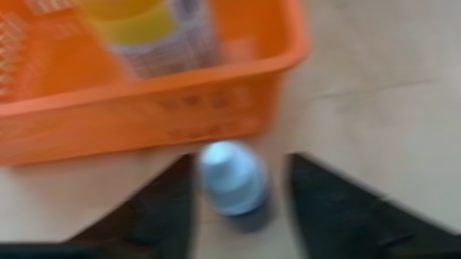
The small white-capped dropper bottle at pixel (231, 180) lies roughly 16mm from the fingertips.
